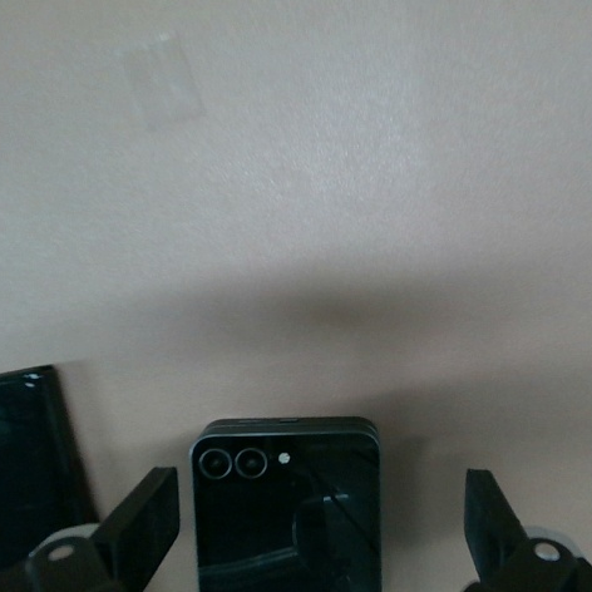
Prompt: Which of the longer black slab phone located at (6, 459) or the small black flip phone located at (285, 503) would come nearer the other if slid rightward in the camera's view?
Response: The longer black slab phone

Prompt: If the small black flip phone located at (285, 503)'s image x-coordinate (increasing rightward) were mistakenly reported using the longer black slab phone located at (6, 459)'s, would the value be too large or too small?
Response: Too small

